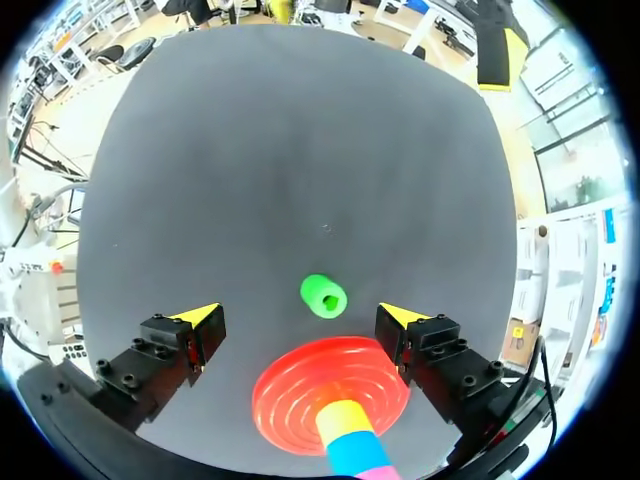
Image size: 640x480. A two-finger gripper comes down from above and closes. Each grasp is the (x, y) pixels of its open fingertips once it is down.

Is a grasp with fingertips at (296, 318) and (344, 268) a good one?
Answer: Yes

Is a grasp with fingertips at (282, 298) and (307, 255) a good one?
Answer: No

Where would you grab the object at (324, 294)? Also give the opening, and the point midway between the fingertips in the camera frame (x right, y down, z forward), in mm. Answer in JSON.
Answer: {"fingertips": [[299, 312], [340, 273]], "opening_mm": 45, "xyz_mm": [10, 46, 161]}

